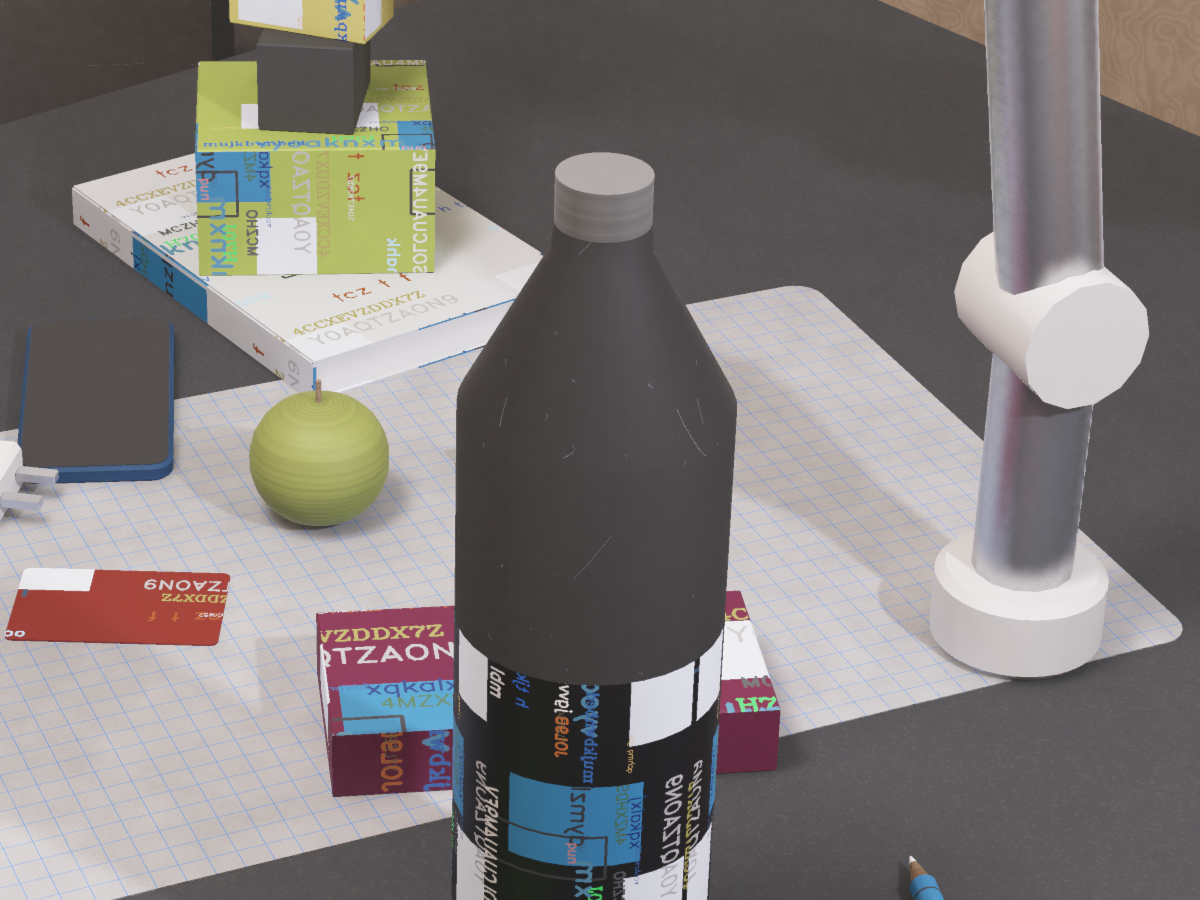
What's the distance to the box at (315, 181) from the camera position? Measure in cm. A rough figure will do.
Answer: 153 centimetres.
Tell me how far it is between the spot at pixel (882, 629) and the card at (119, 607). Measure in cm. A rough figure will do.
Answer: 31 centimetres.
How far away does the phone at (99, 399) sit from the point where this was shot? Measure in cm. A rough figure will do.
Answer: 147 centimetres.
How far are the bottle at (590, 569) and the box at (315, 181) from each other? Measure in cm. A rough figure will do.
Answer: 57 centimetres.
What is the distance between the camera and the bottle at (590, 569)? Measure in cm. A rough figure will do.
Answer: 100 centimetres.
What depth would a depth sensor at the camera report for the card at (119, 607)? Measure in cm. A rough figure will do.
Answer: 133 centimetres.
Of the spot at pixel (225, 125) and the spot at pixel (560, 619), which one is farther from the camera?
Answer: The spot at pixel (225, 125).
